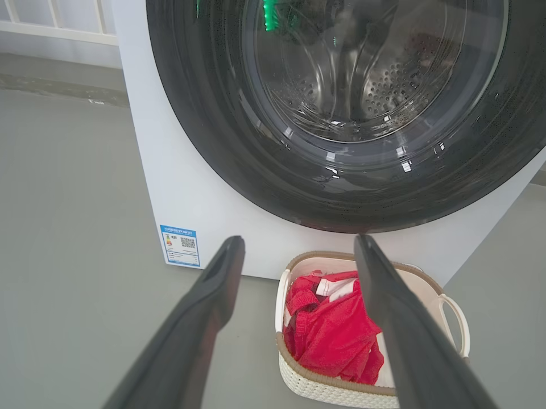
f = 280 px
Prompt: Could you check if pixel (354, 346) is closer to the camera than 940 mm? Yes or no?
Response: yes

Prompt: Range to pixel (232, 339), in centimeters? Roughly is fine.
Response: 50 cm

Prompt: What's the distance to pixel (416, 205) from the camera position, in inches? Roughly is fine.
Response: 16 in

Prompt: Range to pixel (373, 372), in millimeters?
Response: 442 mm

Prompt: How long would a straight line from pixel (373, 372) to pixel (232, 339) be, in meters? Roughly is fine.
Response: 0.26 m

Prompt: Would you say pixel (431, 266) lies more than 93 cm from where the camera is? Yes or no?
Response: no

